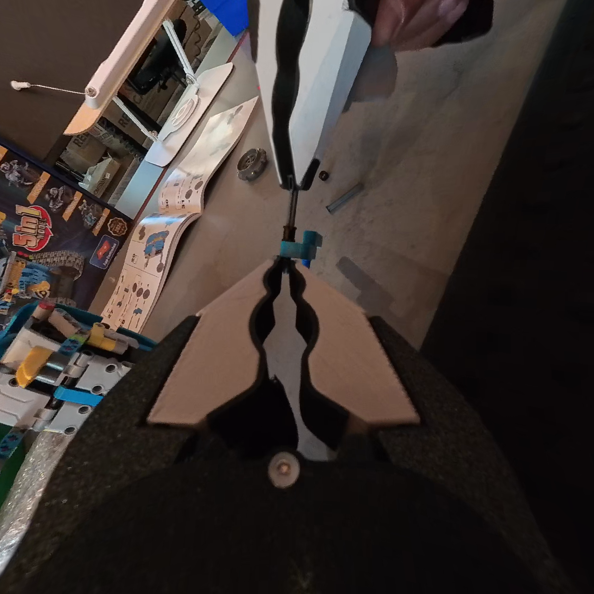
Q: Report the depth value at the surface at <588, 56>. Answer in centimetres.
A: 13.5
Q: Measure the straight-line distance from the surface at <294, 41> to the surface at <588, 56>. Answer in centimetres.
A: 14.0
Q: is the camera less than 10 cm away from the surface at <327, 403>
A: yes
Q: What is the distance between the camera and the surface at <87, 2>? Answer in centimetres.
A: 35.2
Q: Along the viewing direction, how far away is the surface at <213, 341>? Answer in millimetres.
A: 84
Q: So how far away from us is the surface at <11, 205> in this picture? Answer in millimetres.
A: 353
